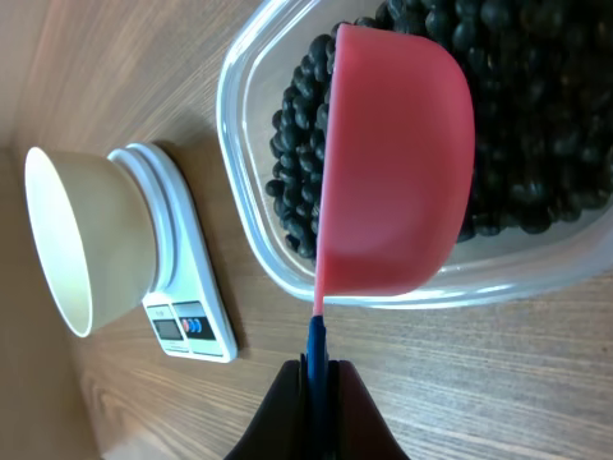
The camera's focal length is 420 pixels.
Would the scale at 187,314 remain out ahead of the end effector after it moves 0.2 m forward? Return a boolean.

true

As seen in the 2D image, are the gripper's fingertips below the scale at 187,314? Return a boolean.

true

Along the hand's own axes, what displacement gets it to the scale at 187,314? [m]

left: 0.127 m, down: 0.165 m and forward: 0.249 m

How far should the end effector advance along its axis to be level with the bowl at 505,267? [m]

0.027 m

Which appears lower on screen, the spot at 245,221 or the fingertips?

the fingertips

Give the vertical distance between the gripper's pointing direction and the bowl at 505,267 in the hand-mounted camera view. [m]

up: 0.014 m

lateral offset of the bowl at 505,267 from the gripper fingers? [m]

right: 0.051 m

